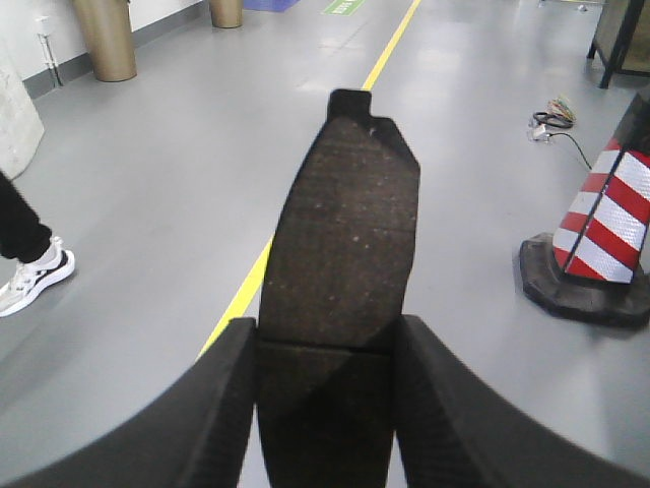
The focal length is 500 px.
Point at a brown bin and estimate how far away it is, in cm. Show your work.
Pixel: (105, 40)
Edge pixels: (85, 42), (132, 36)
Apparent size = √((132 − 85)² + (42 − 36)²) = 47 px
Real size ≈ 26.0 cm
Depth = focal length × real size / apparent size = 500 × 26.0 / 47 = 276.6 cm
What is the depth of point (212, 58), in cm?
341.6
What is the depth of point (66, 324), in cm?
144.1
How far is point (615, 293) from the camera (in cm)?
151.2
